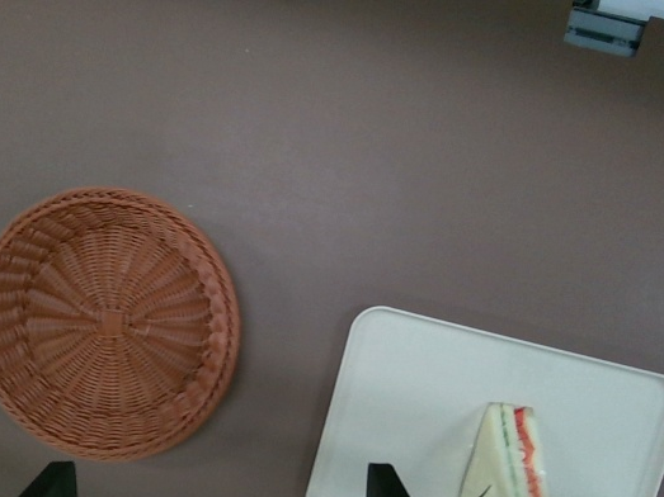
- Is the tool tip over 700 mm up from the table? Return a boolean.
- False.
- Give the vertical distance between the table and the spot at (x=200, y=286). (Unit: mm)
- About 16 mm.
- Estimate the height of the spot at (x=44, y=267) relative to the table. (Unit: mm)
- About 15 mm.
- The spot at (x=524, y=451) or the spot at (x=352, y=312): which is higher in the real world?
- The spot at (x=524, y=451).
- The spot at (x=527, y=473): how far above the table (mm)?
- About 59 mm.
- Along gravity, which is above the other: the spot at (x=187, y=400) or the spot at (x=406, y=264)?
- The spot at (x=187, y=400).
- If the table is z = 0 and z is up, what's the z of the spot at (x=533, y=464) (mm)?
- About 54 mm.
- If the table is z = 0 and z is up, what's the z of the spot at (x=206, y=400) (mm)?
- About 55 mm.
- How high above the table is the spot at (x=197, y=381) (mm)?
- About 24 mm.
